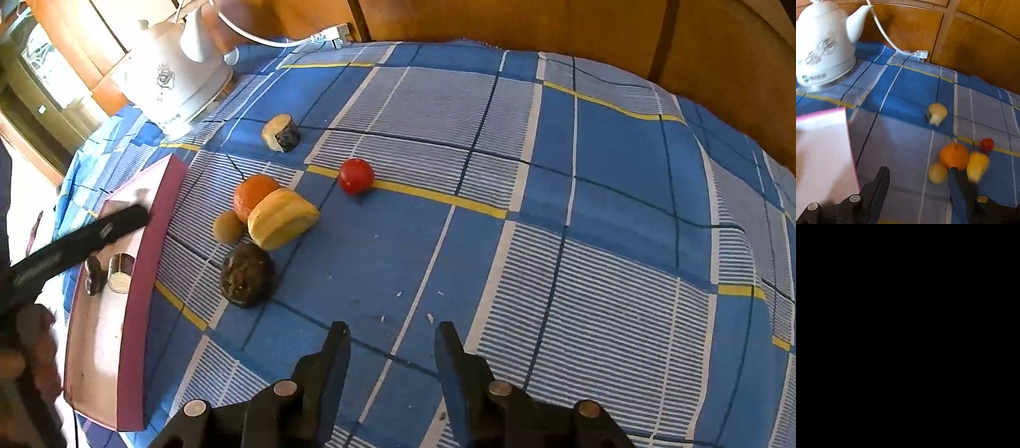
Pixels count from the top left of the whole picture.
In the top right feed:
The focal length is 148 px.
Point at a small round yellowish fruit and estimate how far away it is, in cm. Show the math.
Position in the image: (938, 173)
Endpoints: (937, 162), (937, 184)
Span in the image = 184 - 162 = 22 px
Physical span ≈ 2.9 cm
Depth = focal length · physical span / span in the image = 148 · 2.9 / 22 = 19.5 cm
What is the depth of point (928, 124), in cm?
24.7
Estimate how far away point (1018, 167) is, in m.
0.24
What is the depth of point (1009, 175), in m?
0.23
